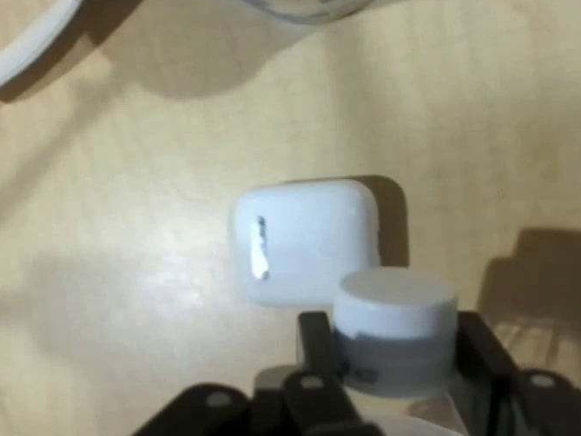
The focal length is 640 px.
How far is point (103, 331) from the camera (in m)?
0.280
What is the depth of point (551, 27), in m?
0.199
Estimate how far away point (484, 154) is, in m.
0.211
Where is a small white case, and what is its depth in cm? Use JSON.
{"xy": [305, 244], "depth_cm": 21.8}
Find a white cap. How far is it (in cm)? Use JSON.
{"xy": [395, 314], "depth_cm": 15.4}
